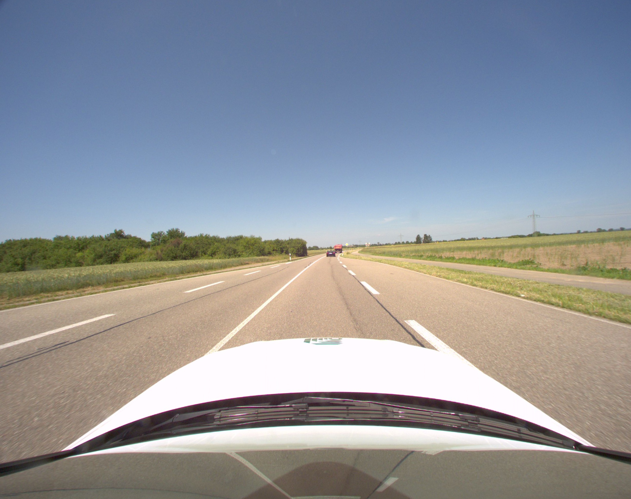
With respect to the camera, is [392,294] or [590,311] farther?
[392,294]

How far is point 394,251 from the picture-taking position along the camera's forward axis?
4610 cm

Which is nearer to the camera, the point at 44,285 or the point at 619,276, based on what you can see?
the point at 619,276

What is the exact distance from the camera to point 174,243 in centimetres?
5123

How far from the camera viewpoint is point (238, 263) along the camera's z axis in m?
35.4

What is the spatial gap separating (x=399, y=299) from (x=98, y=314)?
26.5 feet

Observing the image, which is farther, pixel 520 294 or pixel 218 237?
pixel 218 237

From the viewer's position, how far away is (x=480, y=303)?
6328mm

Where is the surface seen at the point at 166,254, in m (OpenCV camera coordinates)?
(-32.26, 1.43, 49.60)

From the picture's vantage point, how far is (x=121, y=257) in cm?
5190

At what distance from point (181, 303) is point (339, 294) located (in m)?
4.85

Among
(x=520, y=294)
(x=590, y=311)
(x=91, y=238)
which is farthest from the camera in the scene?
(x=91, y=238)

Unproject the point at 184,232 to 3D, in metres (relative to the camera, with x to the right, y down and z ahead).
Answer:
(-41.46, -4.65, 72.36)

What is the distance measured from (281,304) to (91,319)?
4360 mm

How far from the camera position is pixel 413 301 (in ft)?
22.0

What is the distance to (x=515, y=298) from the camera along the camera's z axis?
6809 millimetres

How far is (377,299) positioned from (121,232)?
8801 centimetres

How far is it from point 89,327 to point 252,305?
11.0ft

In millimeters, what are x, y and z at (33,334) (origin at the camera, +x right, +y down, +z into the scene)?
(-5462, 1615, 4499)

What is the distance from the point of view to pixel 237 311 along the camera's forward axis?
19.4 feet

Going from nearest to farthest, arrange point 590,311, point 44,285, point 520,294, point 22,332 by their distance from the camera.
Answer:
point 22,332
point 590,311
point 520,294
point 44,285

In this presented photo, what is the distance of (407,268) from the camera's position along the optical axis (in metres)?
17.1

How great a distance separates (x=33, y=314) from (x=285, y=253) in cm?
5794
